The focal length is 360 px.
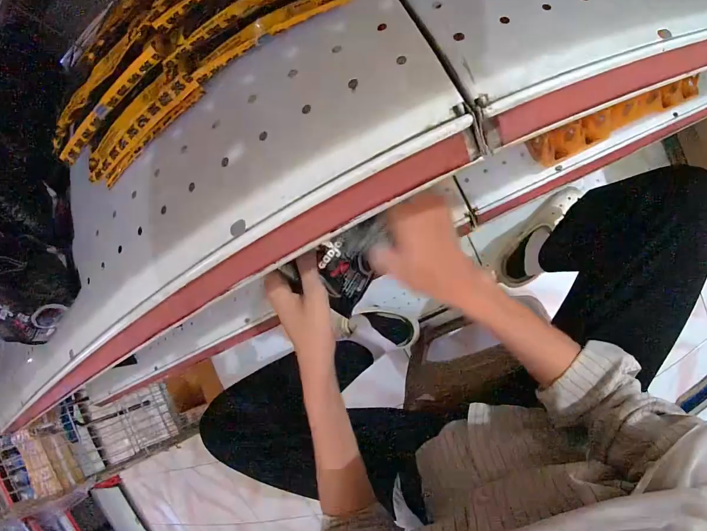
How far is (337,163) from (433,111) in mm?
47

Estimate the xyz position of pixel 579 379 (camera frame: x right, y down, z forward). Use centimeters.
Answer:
(21.7, 11.8, 29.7)

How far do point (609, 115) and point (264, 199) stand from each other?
0.392 meters

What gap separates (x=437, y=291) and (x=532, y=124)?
0.201 meters

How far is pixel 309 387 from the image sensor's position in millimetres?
336

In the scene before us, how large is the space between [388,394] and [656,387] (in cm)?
76.7

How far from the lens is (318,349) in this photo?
324 millimetres

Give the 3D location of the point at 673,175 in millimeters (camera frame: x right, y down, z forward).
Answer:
(410, -117, 325)

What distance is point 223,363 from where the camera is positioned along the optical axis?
1007 mm

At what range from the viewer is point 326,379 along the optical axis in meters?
0.331

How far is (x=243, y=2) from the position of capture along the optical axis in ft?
0.430

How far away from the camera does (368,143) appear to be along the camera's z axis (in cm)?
15.0

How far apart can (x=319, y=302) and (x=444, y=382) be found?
1.132ft

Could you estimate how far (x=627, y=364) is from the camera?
29.0 cm

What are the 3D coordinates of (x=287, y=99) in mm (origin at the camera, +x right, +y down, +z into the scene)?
(-35, -79, 162)

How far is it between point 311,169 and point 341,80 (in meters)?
0.045

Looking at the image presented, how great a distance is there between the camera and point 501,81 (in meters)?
0.134

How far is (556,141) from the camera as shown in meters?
0.346
